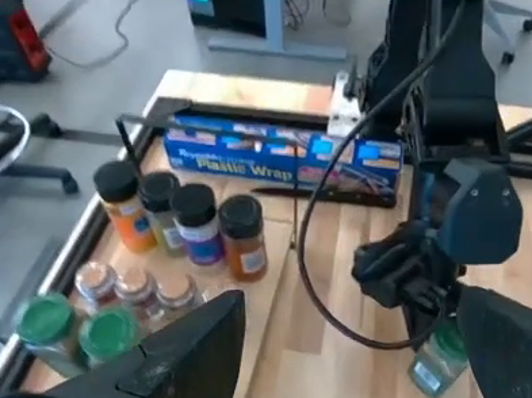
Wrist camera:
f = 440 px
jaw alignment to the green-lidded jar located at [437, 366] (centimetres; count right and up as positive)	+11.6, -21.5
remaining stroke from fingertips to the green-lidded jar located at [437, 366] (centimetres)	25.9
